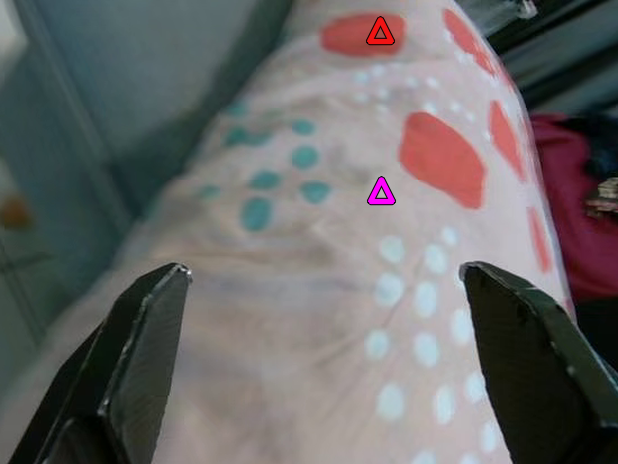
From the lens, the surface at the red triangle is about 32.4 cm away.
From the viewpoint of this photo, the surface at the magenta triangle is 21.3 cm away.
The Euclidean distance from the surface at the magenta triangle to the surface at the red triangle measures 16.7 cm.
